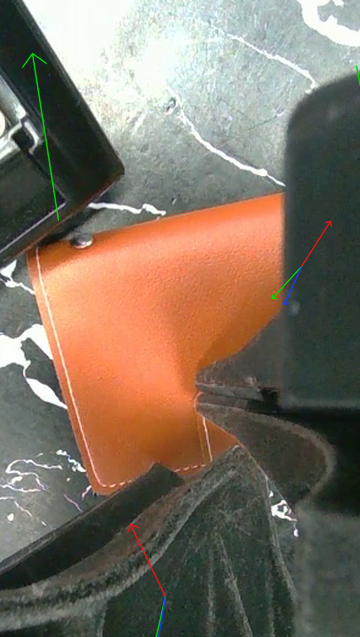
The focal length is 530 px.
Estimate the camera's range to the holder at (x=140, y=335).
Looking through the camera, the holder at (x=140, y=335) is about 14.8 cm away.

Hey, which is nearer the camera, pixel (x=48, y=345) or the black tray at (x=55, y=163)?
From the camera's viewpoint, the closer of pixel (x=48, y=345) and the black tray at (x=55, y=163) is the black tray at (x=55, y=163).

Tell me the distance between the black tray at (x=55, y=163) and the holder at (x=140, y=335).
Measured in 3D, the distance from the black tray at (x=55, y=163) to the holder at (x=140, y=335) is 5.4 cm.

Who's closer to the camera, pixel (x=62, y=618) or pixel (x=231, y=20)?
Between pixel (x=62, y=618) and pixel (x=231, y=20), the one closer to the camera is pixel (x=62, y=618).

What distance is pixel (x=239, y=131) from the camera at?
The camera depth at pixel (x=239, y=131) is 15.8 cm.

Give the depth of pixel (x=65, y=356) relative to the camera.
From where the picture was taken, pixel (x=65, y=356) is about 14.8 cm away.

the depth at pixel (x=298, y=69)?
The z-distance from the camera to pixel (x=298, y=69) is 15.6 cm.

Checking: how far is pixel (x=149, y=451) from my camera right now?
The camera is separated from pixel (x=149, y=451) by 15.9 cm.

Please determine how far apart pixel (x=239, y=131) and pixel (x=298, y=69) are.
In the real scene, pixel (x=239, y=131) and pixel (x=298, y=69) are separated by 2.3 cm, point to point.

